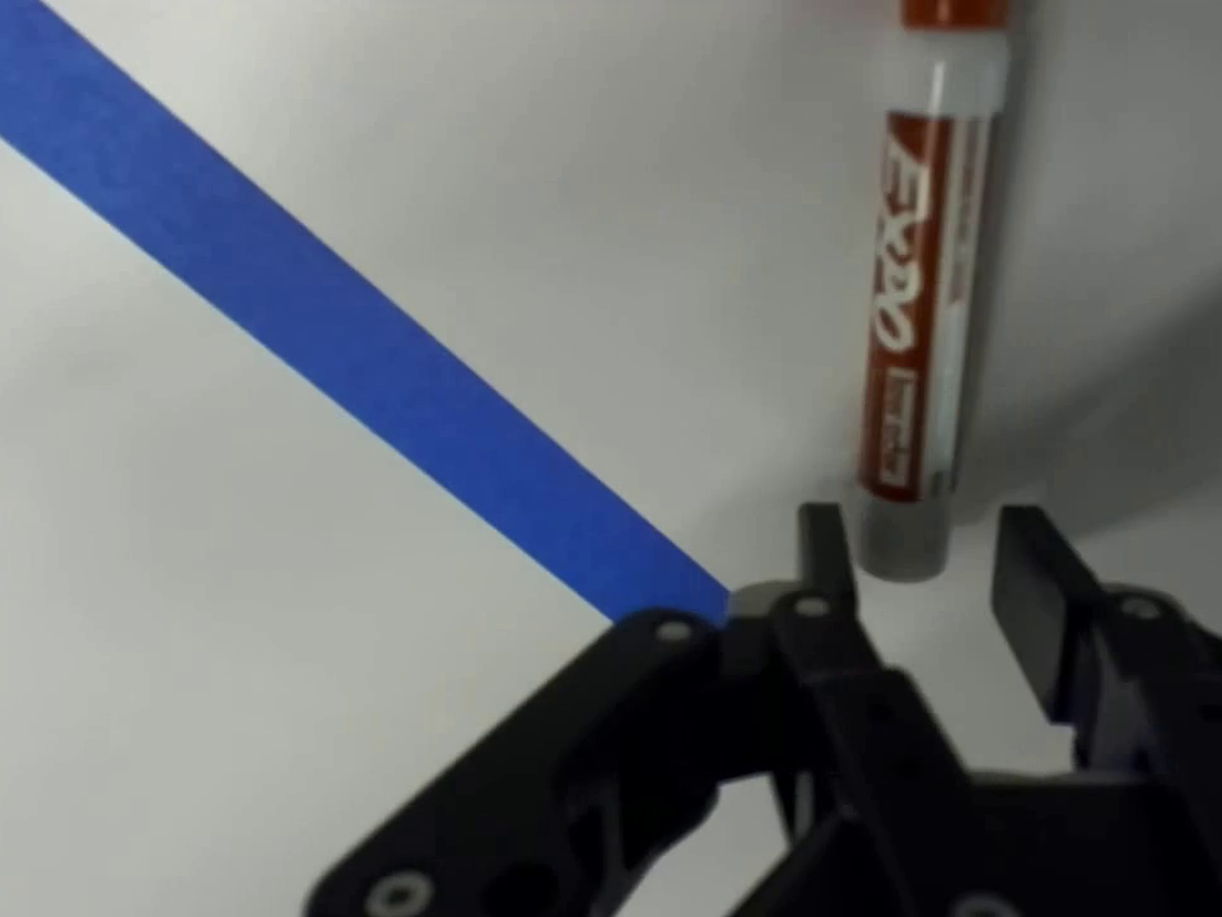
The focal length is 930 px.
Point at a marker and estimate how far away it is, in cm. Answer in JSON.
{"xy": [924, 292], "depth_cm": 15.0}
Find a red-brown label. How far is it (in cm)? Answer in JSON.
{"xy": [895, 420], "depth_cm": 16.2}
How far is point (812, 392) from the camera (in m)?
0.172
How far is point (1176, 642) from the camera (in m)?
0.118
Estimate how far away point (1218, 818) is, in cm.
8.0
